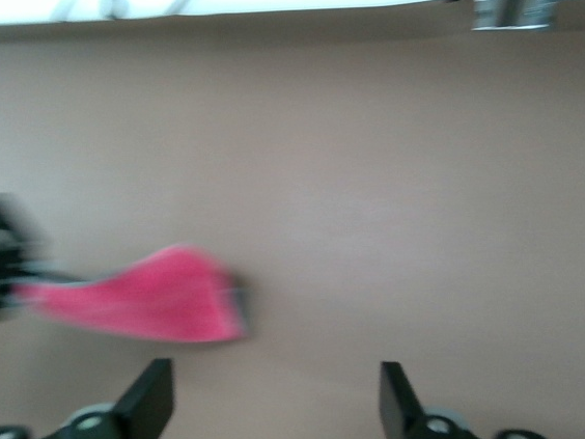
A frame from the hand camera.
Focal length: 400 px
(1) distance from camera to the towel at (159, 294), in inches? Number only.
Solution: 17.6
(2) Depth-wise, the surface at (87, 200) or the surface at (397, 214): which comes first?
Solution: surface at (397, 214)
(3) Which is the closer of the two, the surface at (375, 128) or the surface at (568, 212)?
Solution: surface at (568, 212)
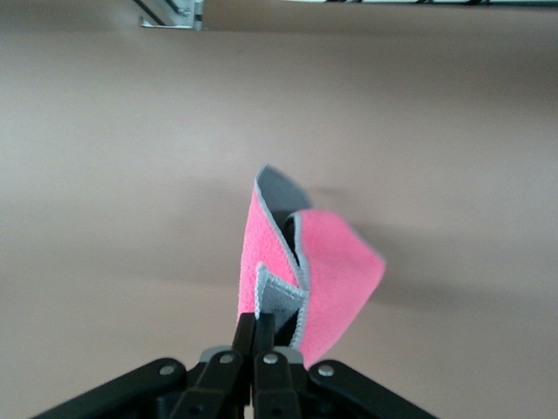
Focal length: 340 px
(4) distance from camera to the surface at (121, 28), in inches? Number only.
Solution: 19.0
(5) Depth-wise, the surface at (243, 110) or the towel at (324, 270): which comes first?
Solution: towel at (324, 270)
(6) Which is the closer of the two, the surface at (344, 27) or the surface at (111, 358)?
Solution: surface at (344, 27)
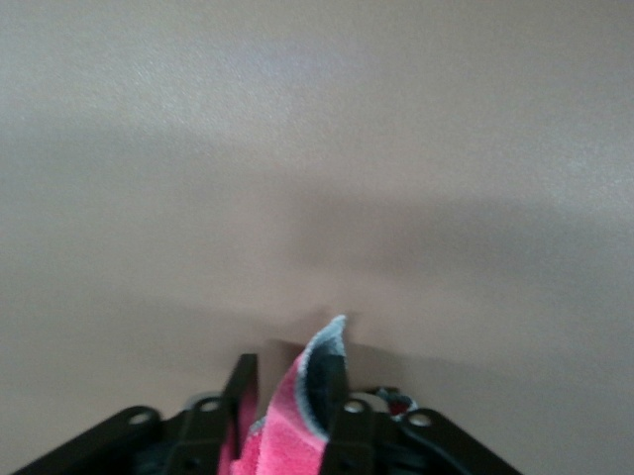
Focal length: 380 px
(7) distance from camera to the surface at (590, 97), in inches? Number only.
Solution: 5.8
(8) Depth-wise, the surface at (481, 452) or the towel at (287, 426): which comes first?
Solution: surface at (481, 452)
